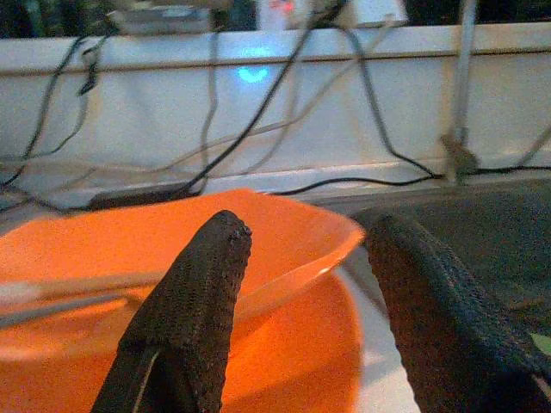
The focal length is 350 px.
[INFO] camera-to-surface at (295, 211) distance: 223mm
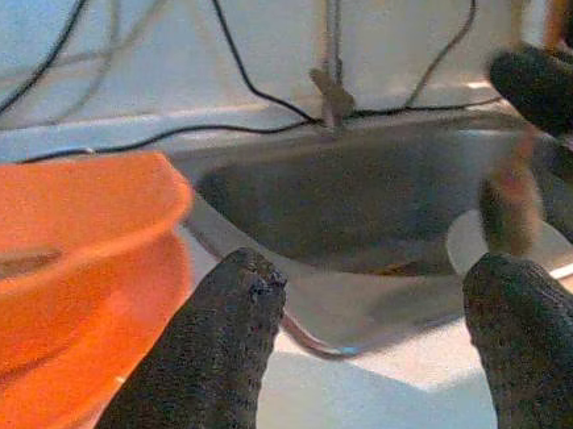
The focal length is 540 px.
[INFO] camera-to-surface at (61, 354) distance: 226mm
